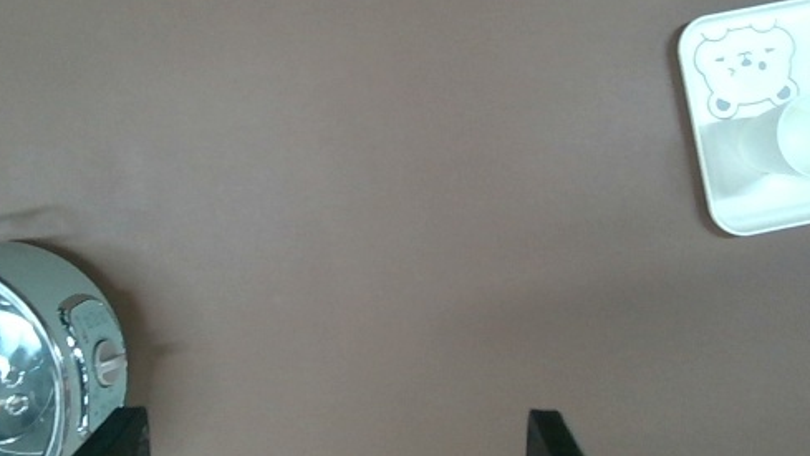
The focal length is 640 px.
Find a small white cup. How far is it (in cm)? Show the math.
Pixel: (809, 136)
Opposite edges: (799, 97), (799, 174)
Apparent span = 174 - 97 = 77 px
Real span ≈ 7.0 cm
Depth = focal length × real span / apparent span = 640 × 7.0 / 77 = 58.2 cm
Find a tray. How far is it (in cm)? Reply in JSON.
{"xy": [754, 60], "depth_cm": 63.9}
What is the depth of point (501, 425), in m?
0.639
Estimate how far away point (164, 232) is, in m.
0.643
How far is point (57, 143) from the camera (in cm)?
64.5
